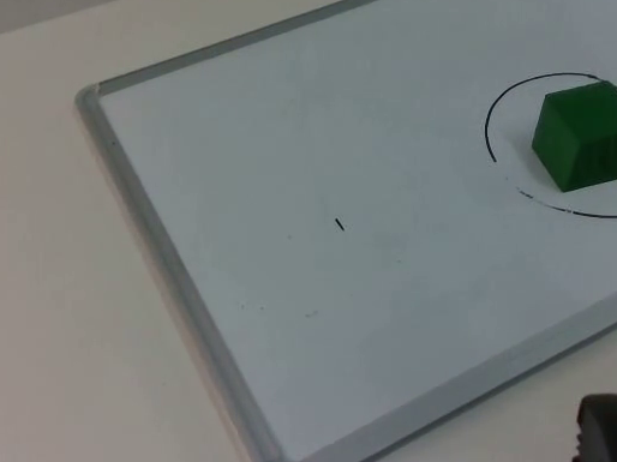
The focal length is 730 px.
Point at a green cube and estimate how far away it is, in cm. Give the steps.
Location: (591, 131)
Opposite edges: (577, 88), (600, 182)
Size in the image = sqrt((600 - 577)**2 + (182 - 88)**2) = 97 px
Actual size ~ 6.7 cm
Depth = focal length * actual size / size in the image = 730 * 6.7 / 97 = 50.4 cm
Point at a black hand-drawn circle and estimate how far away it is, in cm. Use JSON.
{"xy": [529, 79], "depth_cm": 60.3}
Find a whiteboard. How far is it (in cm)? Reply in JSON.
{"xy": [375, 257], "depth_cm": 48.9}
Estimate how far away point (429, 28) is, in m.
0.66
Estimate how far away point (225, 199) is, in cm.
52.9
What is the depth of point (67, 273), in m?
0.49
